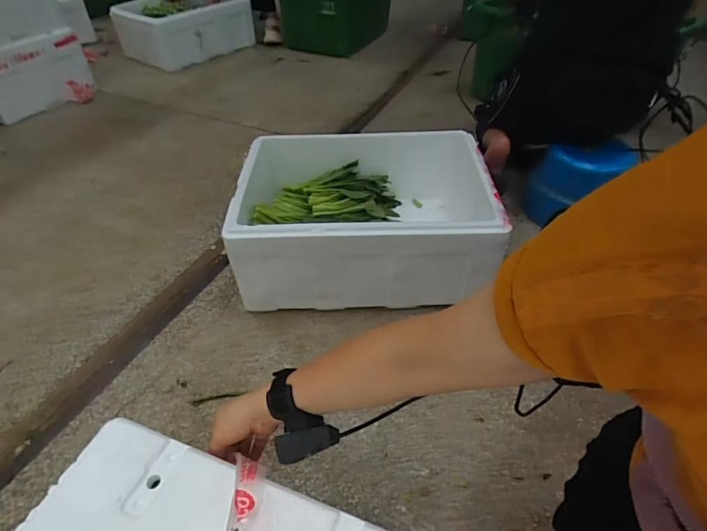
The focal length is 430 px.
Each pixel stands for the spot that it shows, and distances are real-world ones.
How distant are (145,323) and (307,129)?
1.060m

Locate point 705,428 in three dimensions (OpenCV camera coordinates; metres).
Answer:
(0.167, 0.077, 0.202)

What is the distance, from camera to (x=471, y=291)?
0.913m

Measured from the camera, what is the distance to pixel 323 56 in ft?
6.999

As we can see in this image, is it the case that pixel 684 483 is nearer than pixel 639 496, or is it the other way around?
pixel 684 483

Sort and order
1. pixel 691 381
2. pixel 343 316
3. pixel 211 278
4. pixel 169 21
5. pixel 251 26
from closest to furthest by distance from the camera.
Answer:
1. pixel 691 381
2. pixel 343 316
3. pixel 211 278
4. pixel 169 21
5. pixel 251 26

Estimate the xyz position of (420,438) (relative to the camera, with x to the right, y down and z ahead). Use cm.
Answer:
(12.4, 31.7, 78.4)

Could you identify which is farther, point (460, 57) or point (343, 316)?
point (460, 57)

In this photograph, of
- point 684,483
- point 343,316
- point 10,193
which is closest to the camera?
point 684,483

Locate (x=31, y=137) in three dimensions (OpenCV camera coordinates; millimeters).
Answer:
(-1227, -486, 1631)

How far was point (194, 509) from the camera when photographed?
1.511ft

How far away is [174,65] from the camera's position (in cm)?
233.6

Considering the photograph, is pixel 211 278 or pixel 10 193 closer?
pixel 211 278

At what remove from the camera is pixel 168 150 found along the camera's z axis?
5.156 ft

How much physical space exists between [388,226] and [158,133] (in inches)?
49.87

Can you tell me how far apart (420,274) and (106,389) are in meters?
0.679

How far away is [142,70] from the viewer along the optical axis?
2.200 m

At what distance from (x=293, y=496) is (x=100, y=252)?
3.187ft

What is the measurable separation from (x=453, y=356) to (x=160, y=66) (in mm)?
2471

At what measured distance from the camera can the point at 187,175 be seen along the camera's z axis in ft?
4.616

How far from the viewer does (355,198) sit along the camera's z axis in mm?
1157

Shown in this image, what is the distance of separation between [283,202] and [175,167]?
547mm

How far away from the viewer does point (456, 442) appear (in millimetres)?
777
